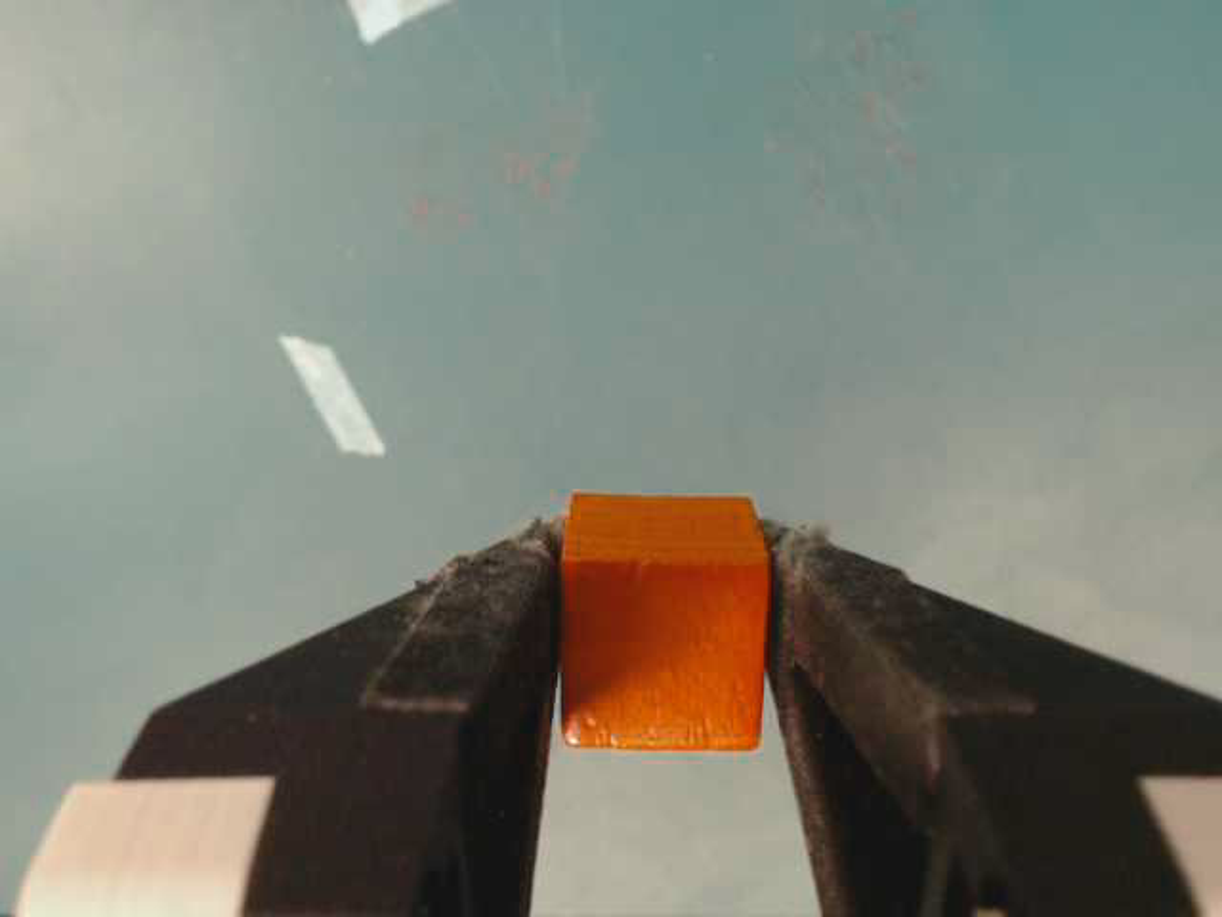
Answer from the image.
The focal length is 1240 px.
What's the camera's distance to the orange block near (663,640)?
128 millimeters

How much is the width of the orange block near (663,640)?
21 millimeters

